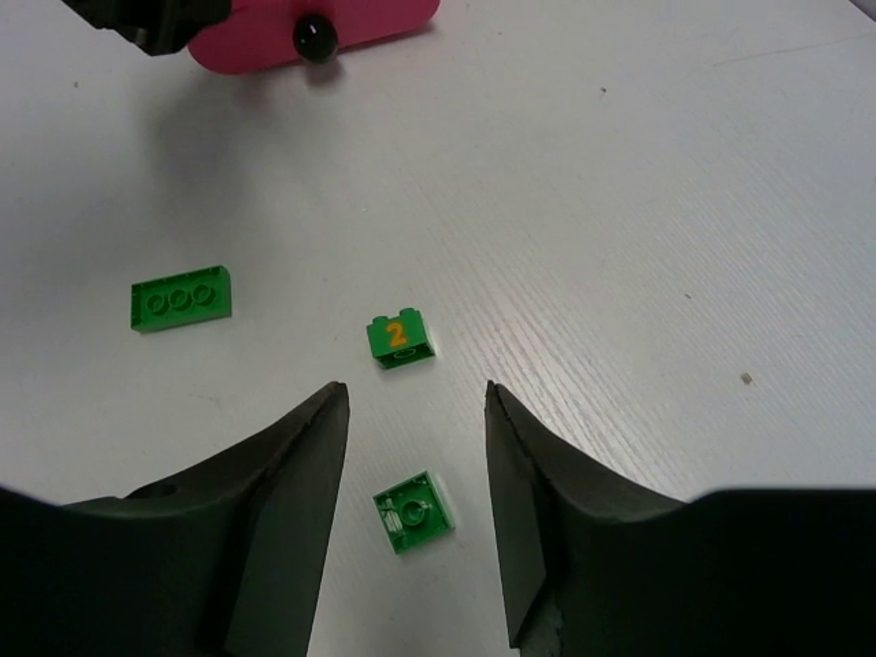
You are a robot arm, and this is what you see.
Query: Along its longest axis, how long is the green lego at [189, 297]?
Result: around 6.8cm
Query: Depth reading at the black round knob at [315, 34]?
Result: around 35.6cm
